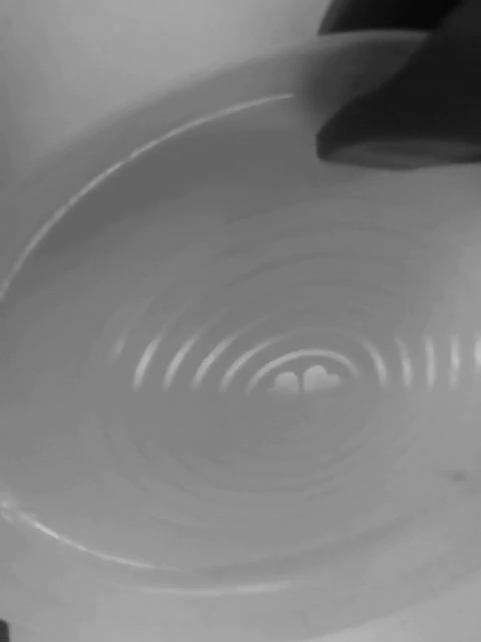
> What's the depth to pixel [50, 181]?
6.0 inches
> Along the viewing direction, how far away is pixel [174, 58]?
5.8 inches
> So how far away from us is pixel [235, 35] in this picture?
5.8 inches
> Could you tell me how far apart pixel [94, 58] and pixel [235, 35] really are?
1.3 inches
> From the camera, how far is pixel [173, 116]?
6.0 inches
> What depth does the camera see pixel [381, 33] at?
4.1 inches
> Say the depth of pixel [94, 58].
5.7 inches
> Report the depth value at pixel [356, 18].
3.9 inches
